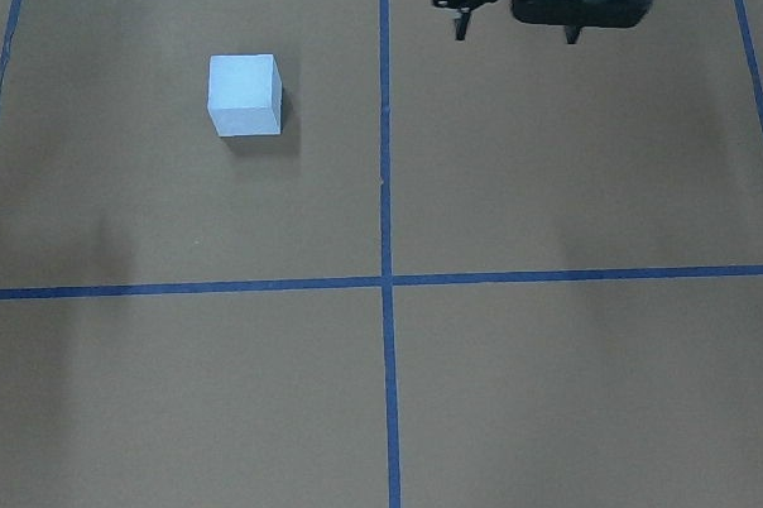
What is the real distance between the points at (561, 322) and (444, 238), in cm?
13.9
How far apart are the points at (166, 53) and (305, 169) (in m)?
0.20
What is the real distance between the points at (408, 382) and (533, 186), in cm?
23.2
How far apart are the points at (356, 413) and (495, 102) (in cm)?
34.9
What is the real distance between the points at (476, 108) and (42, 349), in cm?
47.6
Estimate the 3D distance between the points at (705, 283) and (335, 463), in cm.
38.8
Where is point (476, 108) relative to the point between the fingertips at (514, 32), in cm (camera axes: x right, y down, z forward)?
-2.4, 4.6, 20.8
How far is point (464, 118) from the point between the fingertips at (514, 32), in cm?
21.5
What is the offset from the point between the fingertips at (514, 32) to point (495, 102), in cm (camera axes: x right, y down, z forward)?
-0.4, 4.0, 21.4
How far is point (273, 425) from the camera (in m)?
0.77
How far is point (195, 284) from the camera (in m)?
0.82
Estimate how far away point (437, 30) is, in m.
0.96
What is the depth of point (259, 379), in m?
0.79
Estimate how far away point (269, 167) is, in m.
0.88
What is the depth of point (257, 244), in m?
0.84
